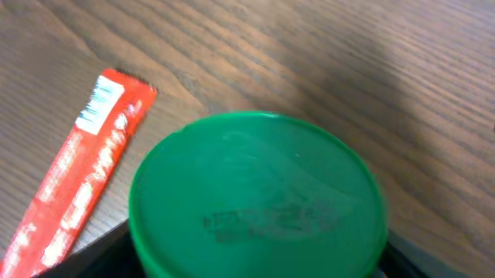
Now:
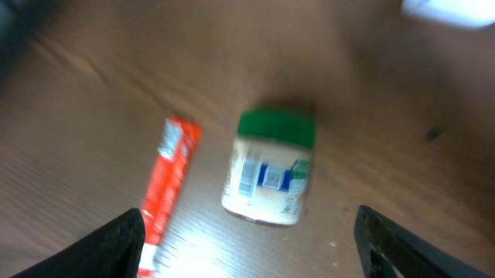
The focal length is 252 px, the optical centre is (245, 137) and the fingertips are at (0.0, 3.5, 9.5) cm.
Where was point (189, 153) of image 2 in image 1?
[130, 126]
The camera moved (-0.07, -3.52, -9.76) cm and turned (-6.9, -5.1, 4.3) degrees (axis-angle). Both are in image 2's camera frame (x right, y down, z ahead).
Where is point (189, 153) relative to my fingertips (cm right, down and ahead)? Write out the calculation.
Match in image 1: (130, 126)
Lens distortion: small
Corrected for the turn = (130, 126) rotated by (6.9, 5.1, -4.3) degrees = (153, 104)
Shift in y = 104 - 153 = -49 px
Pixels from centre = 104 - 137 = -33 px
Depth = (focal length * move down - pixels from centre * move ahead) / shift = (252 * (-3.52) - (-33) * (-9.76)) / (-49) = (-887.04 - 322.08) / (-49) = -1209.12 / (-49) = 24.7 cm
Right of the camera = (x - centre x) * depth / focal length = (189 - 245) * 24.7 / 252 = -5.5 cm
Down from the camera = (y - centre y) * depth / focal length = (153 - 137) * 24.7 / 252 = 1.6 cm
Offset = (right, down, depth) - fingertips = (-5.5, 1.6, 24.7) - (0.0, 3.5, 9.5) = (-5.5, -1.9, 15.2) cm
If I closed now, would that point be between the fingertips? no
